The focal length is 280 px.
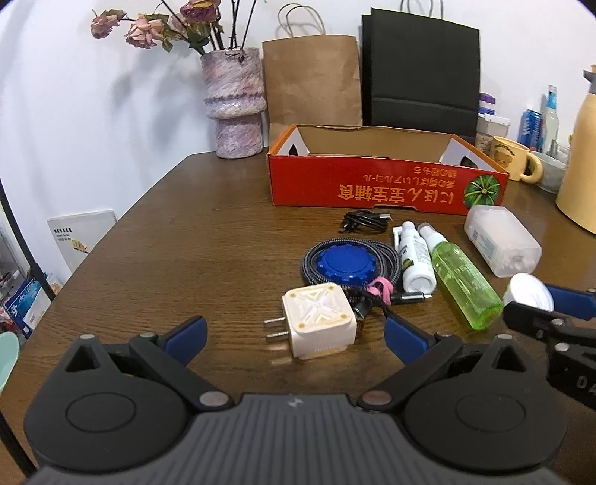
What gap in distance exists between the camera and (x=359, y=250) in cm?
25.4

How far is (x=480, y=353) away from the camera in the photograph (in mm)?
77

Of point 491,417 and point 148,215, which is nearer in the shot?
point 491,417

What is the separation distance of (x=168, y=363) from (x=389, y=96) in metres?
0.57

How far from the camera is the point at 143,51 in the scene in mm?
502

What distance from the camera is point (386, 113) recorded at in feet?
1.62

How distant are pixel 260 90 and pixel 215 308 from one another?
18.65 inches

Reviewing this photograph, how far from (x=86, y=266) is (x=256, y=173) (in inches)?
12.74

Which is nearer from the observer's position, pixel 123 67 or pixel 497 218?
pixel 497 218

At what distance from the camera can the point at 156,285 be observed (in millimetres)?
251

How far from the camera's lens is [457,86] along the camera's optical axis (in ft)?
1.44

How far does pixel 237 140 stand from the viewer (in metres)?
0.55

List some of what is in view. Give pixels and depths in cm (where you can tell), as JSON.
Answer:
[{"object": "white charger plug", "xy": [319, 323], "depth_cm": 16.7}, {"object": "small black cable", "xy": [363, 220]}]

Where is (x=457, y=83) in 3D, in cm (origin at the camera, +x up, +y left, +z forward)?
(34.9, -33.8, 43.5)

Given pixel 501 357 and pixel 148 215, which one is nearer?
pixel 501 357

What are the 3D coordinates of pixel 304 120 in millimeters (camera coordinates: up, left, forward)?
(277, -18, 556)

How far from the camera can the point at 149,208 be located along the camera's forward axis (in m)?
0.40

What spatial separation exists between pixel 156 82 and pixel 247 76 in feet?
0.97
